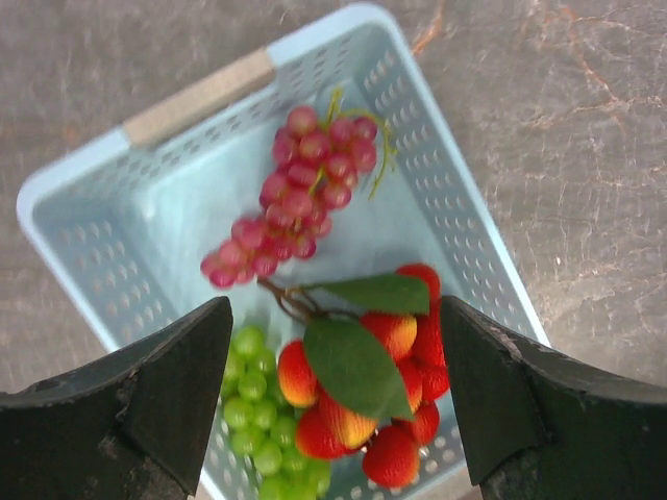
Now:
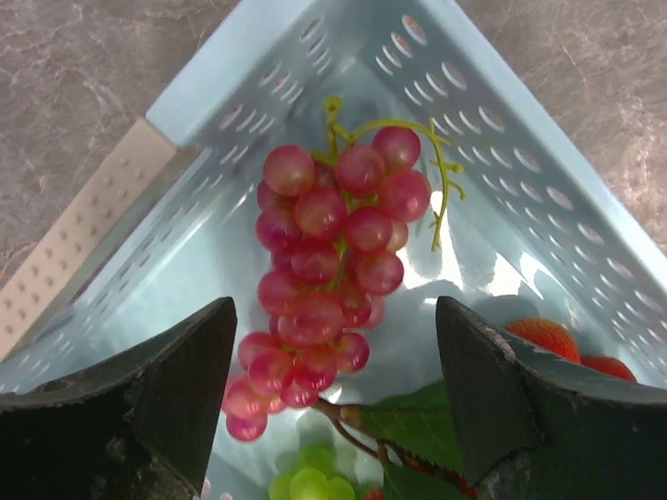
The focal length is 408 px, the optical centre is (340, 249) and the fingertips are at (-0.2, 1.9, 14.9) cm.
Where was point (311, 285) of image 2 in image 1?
[297, 187]
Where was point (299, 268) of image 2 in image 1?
[293, 175]
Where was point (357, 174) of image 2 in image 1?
[341, 131]
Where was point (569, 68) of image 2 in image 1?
[464, 125]
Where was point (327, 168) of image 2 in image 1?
[322, 130]
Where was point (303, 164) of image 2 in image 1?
[311, 120]
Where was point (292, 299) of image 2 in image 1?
[283, 193]
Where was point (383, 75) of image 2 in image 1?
[364, 92]
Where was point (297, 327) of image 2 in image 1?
[281, 212]
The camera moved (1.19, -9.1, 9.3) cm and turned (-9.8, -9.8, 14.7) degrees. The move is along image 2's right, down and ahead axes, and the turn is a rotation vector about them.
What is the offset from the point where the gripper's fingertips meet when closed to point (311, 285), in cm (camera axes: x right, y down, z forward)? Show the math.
Match in image 1: (297, 187)
Lens distortion: small
Without the rotation = (297, 187) rotated by (9.8, 9.8, -14.7) degrees = (342, 119)
Disparity in y = 119 − 285 = -166 px
Pixels from centre = 119 − 249 = -130 px
Depth = (focal length × move down − pixels from centre × move ahead) ÷ disparity = (408 × (-9.1) − (-130) × 9.3) ÷ (-166) = (-3712.8 − (-1209)) ÷ (-166) = -2503.8 ÷ (-166) = 15.1 cm
Right of the camera = (x − centre x) × depth ÷ focal length = (311 − 340) × 15.1 ÷ 408 = -1.1 cm
Down from the camera = (y − centre y) × depth ÷ focal length = (285 − 249) × 15.1 ÷ 408 = 1.3 cm
Offset = (right, down, depth) − fingertips = (-1.1, 1.3, 15.1) − (-0.2, 1.9, 14.9) = (-0.9, -0.6, 0.2) cm
Between the fingers? maybe
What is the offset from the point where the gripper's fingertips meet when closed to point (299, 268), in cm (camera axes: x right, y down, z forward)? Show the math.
Match in image 1: (293, 175)
Lens distortion: small
Without the rotation = (293, 175) rotated by (9.8, 9.8, -14.7) degrees = (335, 108)
Disparity in y = 108 − 268 = -160 px
Pixels from centre = 108 − 249 = -141 px
Depth = (focal length × move down − pixels from centre × move ahead) ÷ disparity = (408 × (-9.1) − (-141) × 9.3) ÷ (-160) = (-3712.8 − (-1311.3)) ÷ (-160) = -2401.5 ÷ (-160) = 15.0 cm
Right of the camera = (x − centre x) × depth ÷ focal length = (299 − 340) × 15.0 ÷ 408 = -1.5 cm
Down from the camera = (y − centre y) × depth ÷ focal length = (268 − 249) × 15.0 ÷ 408 = 0.7 cm
Offset = (right, down, depth) − fingertips = (-1.5, 0.7, 15.0) − (-0.2, 1.9, 14.9) = (-1.3, -1.2, 0.1) cm
Between the fingers? maybe
